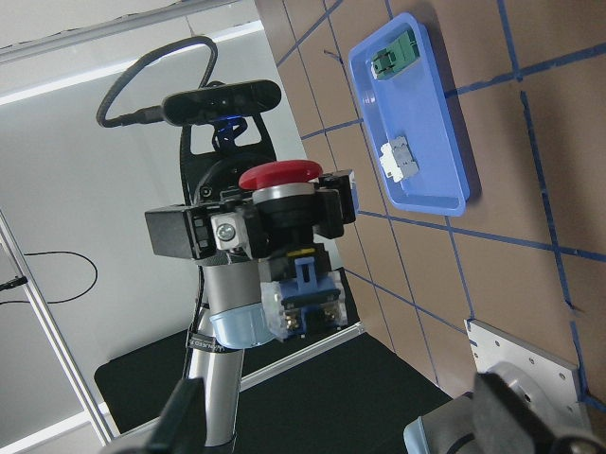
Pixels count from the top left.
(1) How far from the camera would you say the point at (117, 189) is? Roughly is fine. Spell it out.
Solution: two thousand forty-seven millimetres
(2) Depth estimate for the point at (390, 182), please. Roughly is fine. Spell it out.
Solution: nine hundred twenty-six millimetres
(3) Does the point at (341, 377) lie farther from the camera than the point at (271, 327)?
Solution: yes
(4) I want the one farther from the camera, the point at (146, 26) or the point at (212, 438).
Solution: the point at (146, 26)
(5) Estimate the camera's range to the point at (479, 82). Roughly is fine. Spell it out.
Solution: six hundred eleven millimetres
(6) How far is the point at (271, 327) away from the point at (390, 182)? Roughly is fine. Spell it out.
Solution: seven hundred sixty-seven millimetres
